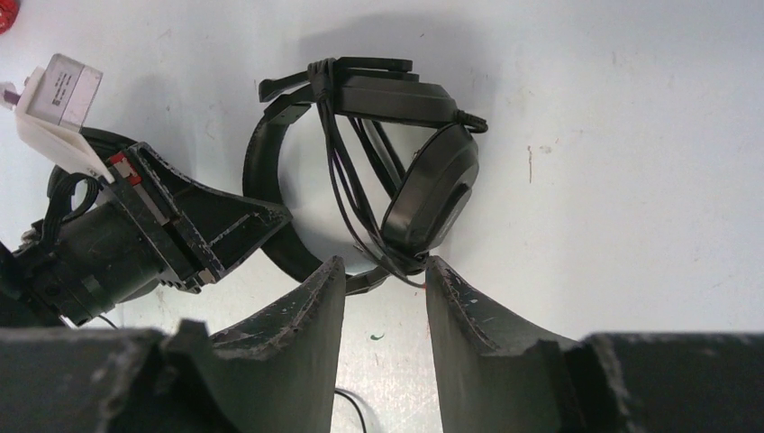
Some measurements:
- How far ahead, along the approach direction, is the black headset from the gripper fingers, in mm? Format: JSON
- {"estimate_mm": 107}
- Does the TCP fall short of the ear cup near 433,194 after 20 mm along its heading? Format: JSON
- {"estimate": true}
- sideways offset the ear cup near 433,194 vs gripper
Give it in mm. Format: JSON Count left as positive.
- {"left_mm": -26}
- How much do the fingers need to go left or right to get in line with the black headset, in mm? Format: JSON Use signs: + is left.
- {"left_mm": 9}
